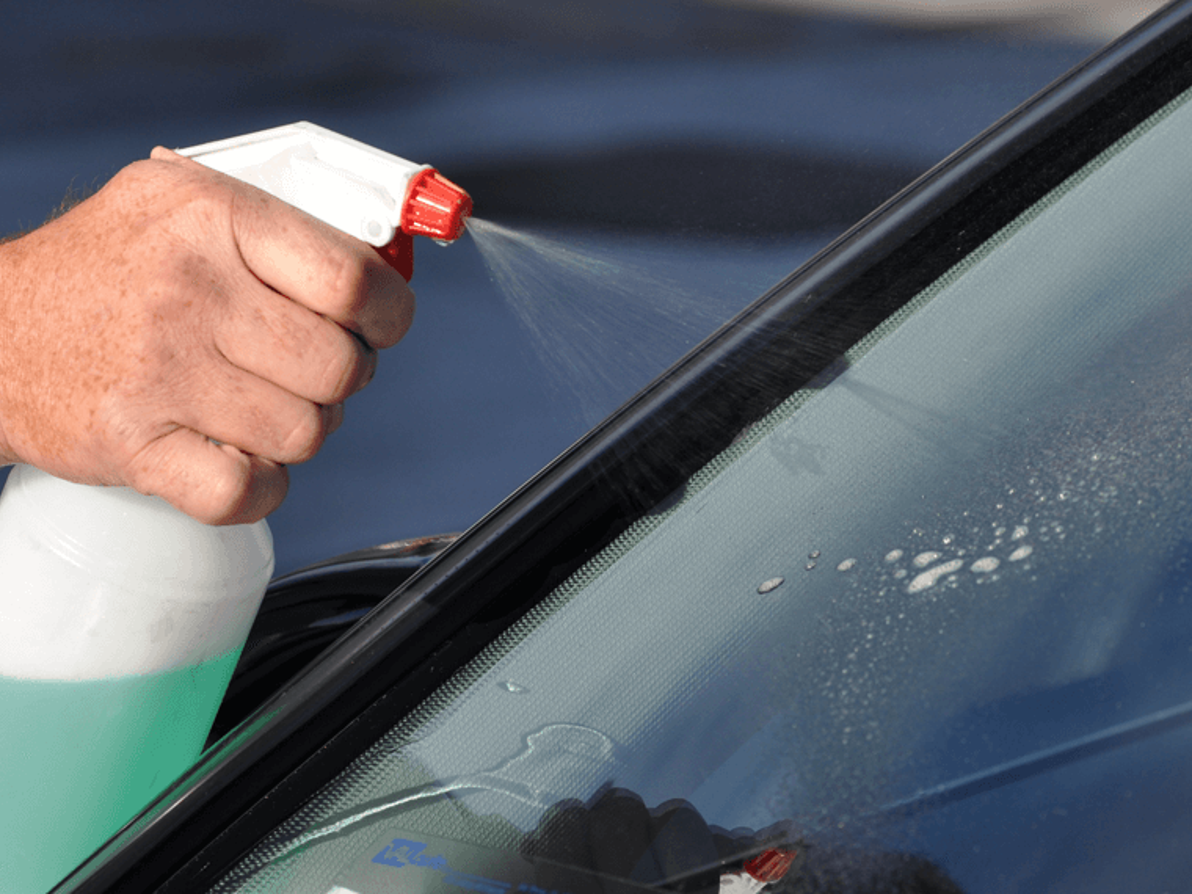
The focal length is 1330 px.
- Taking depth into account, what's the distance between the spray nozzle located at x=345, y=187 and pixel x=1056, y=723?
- 26.3 centimetres.
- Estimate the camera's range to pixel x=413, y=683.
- 36.9 centimetres.
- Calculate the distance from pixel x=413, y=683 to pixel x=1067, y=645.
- 17.9 centimetres.
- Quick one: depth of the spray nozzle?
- 40.7 centimetres.
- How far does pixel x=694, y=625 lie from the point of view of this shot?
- 35.7 centimetres.
